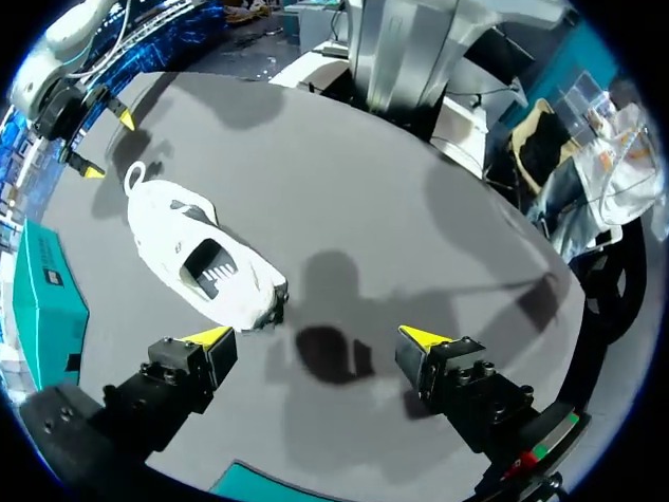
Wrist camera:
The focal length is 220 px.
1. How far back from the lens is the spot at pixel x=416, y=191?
31.5 cm
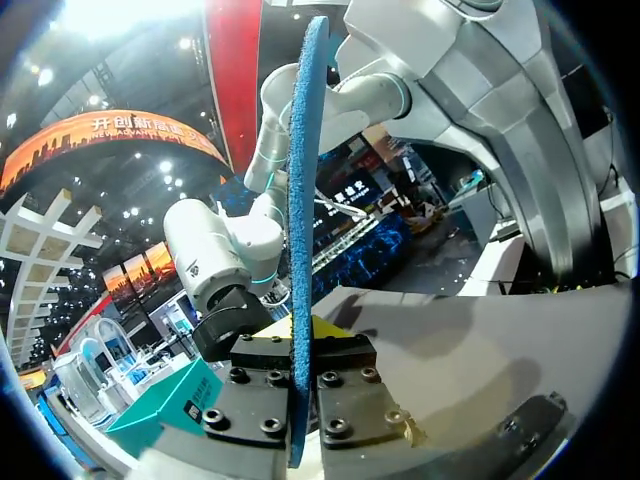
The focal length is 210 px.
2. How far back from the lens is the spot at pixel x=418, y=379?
22.3 cm
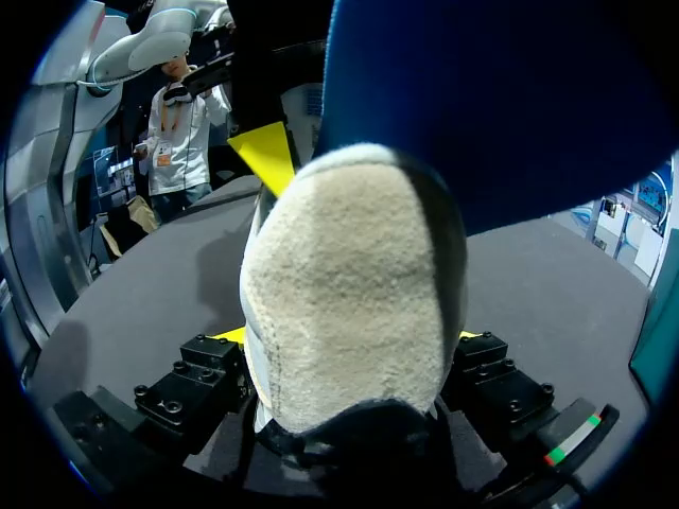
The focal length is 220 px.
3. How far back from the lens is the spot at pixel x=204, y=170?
106.2 cm
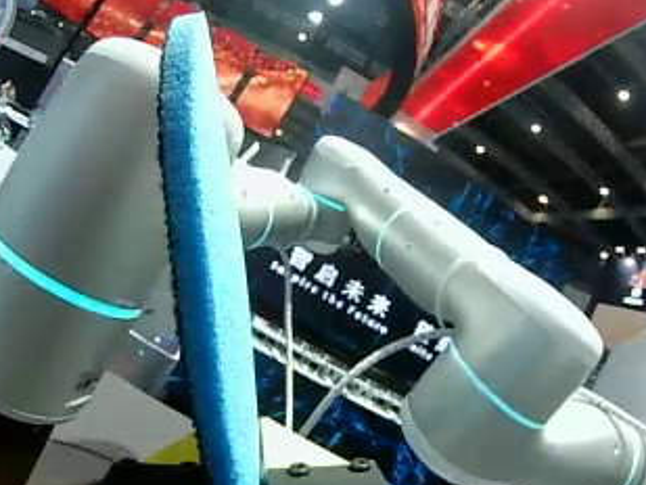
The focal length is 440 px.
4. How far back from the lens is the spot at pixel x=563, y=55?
373.4 cm
